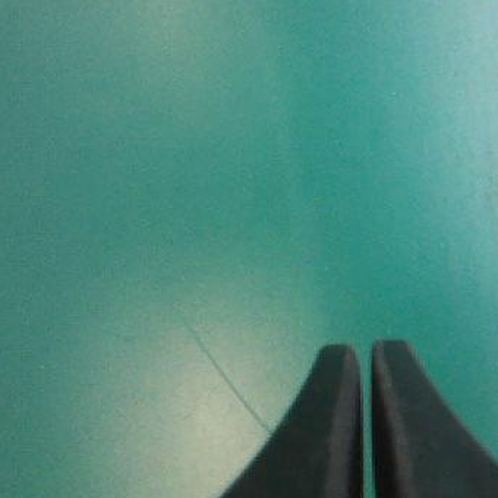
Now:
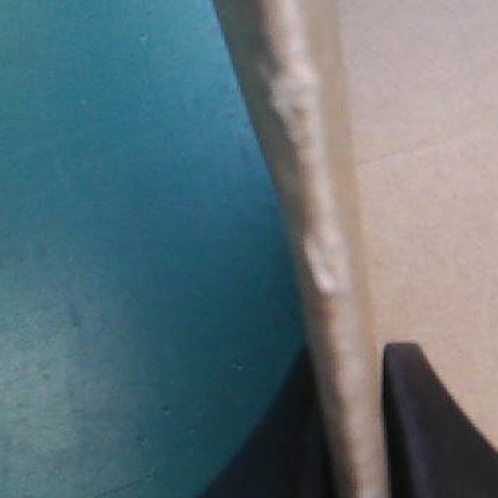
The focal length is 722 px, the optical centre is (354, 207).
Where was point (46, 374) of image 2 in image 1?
out of view
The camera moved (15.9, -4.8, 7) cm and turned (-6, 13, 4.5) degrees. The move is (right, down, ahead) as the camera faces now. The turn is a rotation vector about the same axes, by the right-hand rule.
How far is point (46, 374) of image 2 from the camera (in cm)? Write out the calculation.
Match in image 1: out of view, so can't triangulate
Estimated depth: about 27.0 cm
